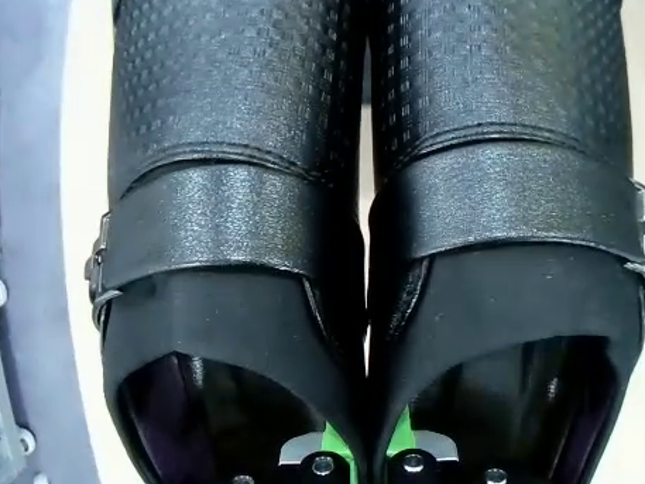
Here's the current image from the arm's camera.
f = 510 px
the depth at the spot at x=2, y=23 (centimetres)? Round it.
130 centimetres
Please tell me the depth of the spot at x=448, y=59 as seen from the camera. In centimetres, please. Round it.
11 centimetres
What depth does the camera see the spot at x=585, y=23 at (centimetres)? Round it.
11 centimetres
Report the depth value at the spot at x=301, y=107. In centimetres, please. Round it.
11 centimetres
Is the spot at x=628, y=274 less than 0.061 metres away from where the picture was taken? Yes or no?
no
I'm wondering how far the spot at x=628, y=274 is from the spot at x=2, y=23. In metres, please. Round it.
1.77 metres
